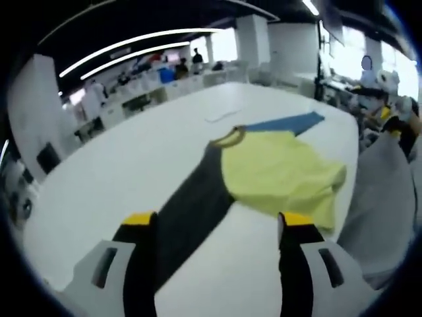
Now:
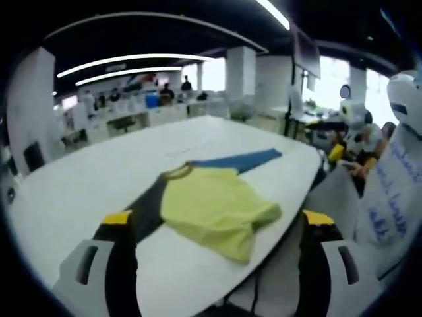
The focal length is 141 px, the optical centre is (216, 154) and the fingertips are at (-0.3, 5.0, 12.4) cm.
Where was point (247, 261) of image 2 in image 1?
[332, 229]
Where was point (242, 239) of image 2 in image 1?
[329, 205]
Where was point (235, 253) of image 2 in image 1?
[324, 222]
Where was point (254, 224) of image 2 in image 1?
[331, 188]
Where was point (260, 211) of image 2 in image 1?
[333, 172]
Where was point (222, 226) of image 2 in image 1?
[305, 193]
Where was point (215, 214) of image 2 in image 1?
[290, 180]
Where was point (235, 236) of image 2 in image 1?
[320, 202]
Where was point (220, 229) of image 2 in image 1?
[305, 196]
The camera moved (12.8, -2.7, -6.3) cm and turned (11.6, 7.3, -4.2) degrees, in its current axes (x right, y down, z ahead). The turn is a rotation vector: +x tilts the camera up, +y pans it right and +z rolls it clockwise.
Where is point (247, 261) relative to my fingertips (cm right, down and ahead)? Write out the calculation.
Same point in image 1: (332, 229)
Lens distortion: too large to triangulate
Depth by eye ≈ 22.8 cm
Right of the camera ≈ 6.4 cm
Down from the camera ≈ 22.4 cm
From the fingertips = (right, down, depth) − fingertips = (6.4, 22.4, 22.8) − (-0.3, 5.0, 12.4) = (6.7, 17.4, 10.4) cm
Between the fingers? no
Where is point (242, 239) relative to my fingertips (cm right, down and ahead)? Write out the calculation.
Same point in image 1: (329, 205)
Lens distortion: too large to triangulate
Depth by eye ≈ 25.3 cm
Right of the camera ≈ 5.4 cm
Down from the camera ≈ 17.7 cm
From the fingertips = (right, down, depth) − fingertips = (5.4, 17.7, 25.3) − (-0.3, 5.0, 12.4) = (5.7, 12.7, 12.9) cm
Between the fingers? no
